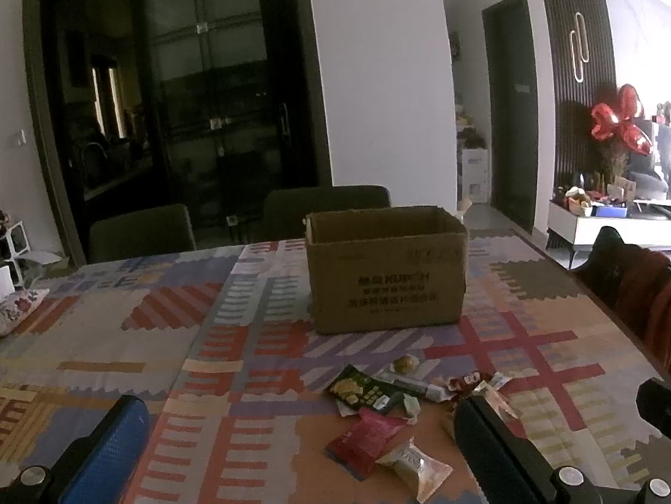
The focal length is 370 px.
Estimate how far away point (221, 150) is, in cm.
168.5
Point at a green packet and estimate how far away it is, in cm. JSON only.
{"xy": [357, 390], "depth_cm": 42.3}
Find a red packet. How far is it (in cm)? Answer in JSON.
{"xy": [364, 442], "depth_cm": 35.0}
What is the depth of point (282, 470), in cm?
35.5
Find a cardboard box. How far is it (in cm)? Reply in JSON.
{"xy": [387, 268], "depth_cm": 50.1}
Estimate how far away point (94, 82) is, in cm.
168.2
